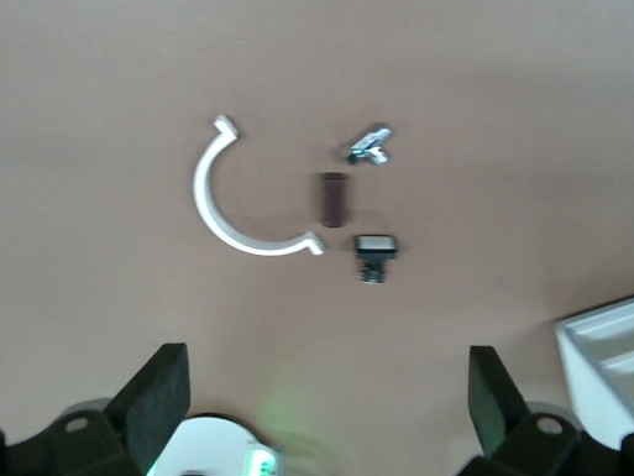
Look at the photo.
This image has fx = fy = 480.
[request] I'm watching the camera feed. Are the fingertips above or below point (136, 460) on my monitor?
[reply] above
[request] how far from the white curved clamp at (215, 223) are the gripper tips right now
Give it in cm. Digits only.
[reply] 43.2
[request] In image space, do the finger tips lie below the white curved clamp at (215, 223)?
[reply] yes
